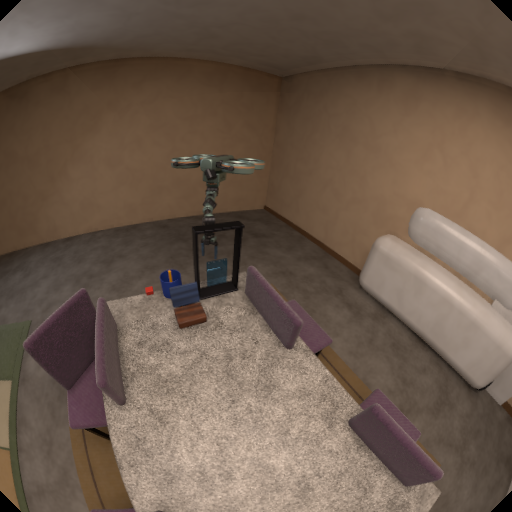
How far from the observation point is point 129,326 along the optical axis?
95.4cm

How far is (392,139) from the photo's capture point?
6.659ft

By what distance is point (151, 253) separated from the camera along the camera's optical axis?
9.445ft

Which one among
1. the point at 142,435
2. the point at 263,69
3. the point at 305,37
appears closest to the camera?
the point at 142,435

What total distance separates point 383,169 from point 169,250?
3.300 m

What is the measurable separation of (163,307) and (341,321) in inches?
74.47

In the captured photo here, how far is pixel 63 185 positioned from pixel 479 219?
606.6 cm

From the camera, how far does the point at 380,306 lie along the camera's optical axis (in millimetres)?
2420

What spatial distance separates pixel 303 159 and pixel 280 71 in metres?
2.013

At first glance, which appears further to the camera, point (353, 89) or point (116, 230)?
point (116, 230)

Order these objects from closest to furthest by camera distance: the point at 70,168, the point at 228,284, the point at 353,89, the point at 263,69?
the point at 228,284 < the point at 353,89 < the point at 70,168 < the point at 263,69

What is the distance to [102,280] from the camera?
2210 mm

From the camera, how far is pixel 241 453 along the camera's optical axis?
530 mm

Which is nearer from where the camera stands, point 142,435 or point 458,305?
point 142,435

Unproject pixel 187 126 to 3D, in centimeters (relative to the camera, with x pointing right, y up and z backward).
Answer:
(-126.2, 238.6, -320.6)

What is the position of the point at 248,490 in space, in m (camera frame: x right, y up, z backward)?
(-0.026, -0.820, -0.396)

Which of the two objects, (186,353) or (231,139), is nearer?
(186,353)

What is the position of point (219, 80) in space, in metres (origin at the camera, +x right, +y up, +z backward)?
(-0.689, 3.315, -2.936)

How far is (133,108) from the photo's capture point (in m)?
2.528

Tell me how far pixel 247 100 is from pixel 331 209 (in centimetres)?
276.5

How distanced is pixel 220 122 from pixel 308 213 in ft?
8.117

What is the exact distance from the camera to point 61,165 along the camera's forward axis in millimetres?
2295

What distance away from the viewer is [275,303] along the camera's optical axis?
1.011 meters
